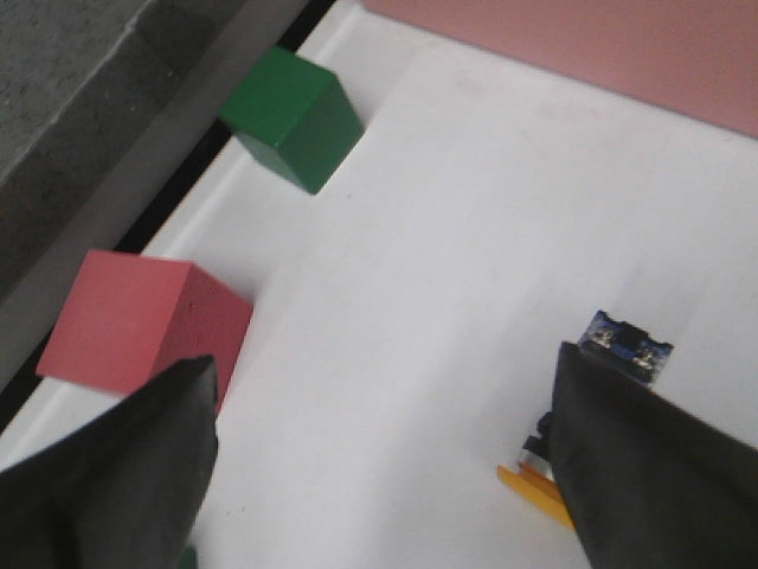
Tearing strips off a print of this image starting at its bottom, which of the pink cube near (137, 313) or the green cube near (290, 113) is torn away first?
the pink cube
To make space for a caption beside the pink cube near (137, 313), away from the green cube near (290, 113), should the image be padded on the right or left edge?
left
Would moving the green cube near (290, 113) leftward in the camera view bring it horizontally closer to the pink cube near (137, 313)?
yes
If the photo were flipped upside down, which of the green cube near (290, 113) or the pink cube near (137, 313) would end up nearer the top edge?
the pink cube
